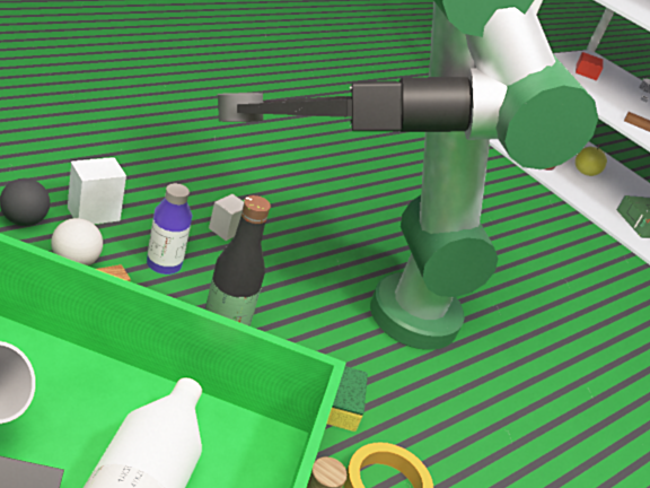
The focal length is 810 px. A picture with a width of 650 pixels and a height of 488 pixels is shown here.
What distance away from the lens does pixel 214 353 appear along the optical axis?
36.40 inches

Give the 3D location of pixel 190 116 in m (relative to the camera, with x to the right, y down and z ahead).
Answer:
(-0.249, -0.234, 1.486)

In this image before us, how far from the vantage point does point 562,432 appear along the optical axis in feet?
3.552

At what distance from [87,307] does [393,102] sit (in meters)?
0.422

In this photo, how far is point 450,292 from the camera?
42.90 inches

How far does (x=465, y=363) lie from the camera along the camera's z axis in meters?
1.142

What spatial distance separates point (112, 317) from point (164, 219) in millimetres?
184

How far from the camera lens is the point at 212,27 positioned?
1.832 meters

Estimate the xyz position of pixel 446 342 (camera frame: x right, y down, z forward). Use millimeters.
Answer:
(172, 140, 1145)

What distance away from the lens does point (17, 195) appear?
3.540 ft

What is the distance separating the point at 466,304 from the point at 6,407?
707 mm

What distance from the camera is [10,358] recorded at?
798 mm

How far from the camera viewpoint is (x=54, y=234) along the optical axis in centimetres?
105.2

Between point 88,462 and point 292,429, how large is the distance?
0.787 ft

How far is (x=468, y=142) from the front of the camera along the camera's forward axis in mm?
960

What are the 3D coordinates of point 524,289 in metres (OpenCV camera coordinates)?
(0.326, 0.075, 1.327)
